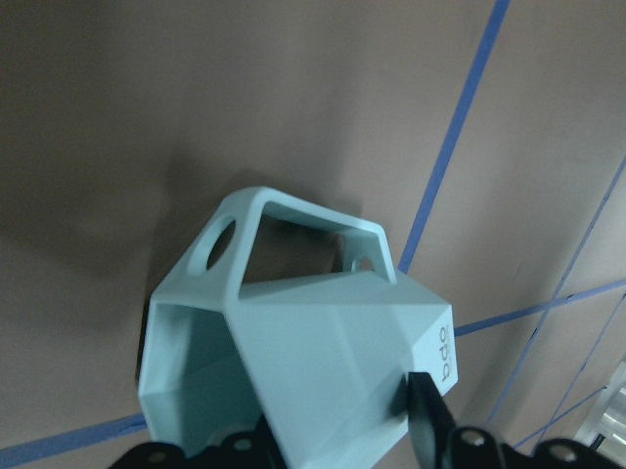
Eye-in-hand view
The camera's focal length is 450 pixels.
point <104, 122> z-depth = 12.4 cm
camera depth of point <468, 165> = 23.8 cm
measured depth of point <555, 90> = 25.5 cm
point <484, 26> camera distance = 19.6 cm
